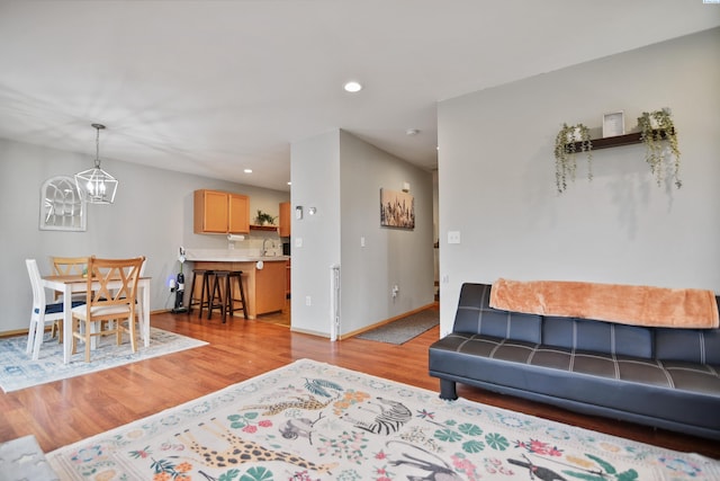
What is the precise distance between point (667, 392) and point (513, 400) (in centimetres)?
91

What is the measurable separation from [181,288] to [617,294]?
19.9 feet

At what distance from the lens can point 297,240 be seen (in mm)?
4555

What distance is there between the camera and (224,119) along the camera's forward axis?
12.5 ft

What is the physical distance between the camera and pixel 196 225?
645 cm

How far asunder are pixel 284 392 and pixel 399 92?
2.84 meters

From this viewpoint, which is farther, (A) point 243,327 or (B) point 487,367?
(A) point 243,327

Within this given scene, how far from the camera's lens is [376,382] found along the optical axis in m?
2.72

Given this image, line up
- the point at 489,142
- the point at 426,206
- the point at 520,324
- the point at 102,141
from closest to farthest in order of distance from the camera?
the point at 520,324, the point at 489,142, the point at 102,141, the point at 426,206

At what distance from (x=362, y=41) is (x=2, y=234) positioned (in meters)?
5.28

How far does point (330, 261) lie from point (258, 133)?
6.27 ft

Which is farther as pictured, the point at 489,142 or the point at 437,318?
the point at 437,318

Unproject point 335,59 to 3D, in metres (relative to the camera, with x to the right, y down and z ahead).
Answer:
(-0.19, -1.43, 2.61)

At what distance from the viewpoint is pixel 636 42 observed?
2.42 metres

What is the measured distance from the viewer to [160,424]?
6.86 ft

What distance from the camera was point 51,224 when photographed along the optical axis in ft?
15.6

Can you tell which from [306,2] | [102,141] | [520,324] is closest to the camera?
[306,2]

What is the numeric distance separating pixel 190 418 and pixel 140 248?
452cm

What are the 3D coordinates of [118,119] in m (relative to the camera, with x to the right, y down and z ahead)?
(-2.73, -1.36, 3.74)

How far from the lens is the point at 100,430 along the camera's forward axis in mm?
2021

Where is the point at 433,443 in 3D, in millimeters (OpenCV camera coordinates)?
(415, 1141, 1865)

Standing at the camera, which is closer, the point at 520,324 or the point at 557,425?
the point at 557,425

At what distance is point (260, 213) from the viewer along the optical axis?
307 inches
